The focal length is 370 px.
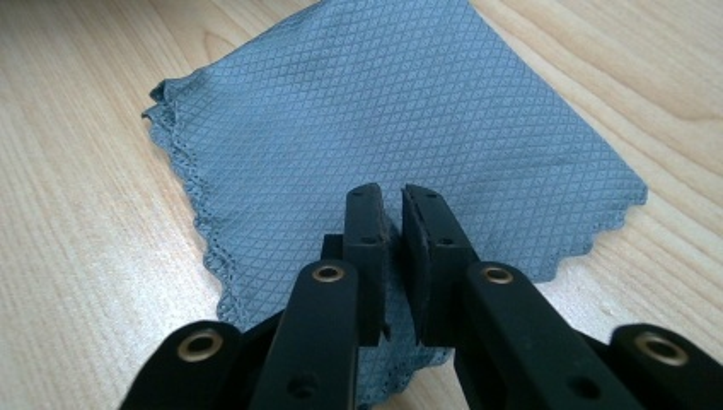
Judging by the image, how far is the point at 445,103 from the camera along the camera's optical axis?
0.123 m

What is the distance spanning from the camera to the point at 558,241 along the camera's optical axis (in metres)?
0.108

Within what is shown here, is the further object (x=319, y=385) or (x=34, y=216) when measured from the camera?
(x=34, y=216)

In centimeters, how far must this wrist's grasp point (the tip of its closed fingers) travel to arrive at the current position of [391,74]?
4.9

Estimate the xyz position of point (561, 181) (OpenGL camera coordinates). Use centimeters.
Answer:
(5.5, 0.6, -10.0)

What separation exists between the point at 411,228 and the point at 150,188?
0.295ft

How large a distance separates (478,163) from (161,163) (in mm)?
104

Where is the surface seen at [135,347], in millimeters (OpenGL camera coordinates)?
(-62, -40, -102)

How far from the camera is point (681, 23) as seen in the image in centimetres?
15.5

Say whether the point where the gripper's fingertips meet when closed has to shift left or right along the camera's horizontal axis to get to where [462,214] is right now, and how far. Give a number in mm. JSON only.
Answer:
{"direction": "right", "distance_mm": 19}

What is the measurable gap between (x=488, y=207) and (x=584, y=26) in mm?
110

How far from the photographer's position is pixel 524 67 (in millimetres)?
119

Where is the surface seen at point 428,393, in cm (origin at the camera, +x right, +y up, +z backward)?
(1.8, -5.0, -9.7)

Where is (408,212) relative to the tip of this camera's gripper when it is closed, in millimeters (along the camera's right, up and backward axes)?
(3, 5, 23)

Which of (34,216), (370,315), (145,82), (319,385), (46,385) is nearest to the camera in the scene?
(319,385)

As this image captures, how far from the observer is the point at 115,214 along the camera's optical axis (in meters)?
0.118

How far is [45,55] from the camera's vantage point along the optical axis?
146 millimetres

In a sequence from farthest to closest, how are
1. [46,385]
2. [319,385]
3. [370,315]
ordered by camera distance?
1. [46,385]
2. [370,315]
3. [319,385]

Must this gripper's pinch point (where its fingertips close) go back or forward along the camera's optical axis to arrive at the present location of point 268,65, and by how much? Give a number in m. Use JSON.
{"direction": "forward", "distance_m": 0.025}

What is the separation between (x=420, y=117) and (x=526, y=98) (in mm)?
31

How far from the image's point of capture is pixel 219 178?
0.123 meters

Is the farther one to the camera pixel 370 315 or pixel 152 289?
pixel 152 289

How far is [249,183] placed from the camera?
0.122m

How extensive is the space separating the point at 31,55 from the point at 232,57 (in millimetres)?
82

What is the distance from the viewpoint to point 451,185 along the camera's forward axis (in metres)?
0.105

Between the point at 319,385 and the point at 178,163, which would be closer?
the point at 319,385

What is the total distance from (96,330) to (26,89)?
0.330 ft
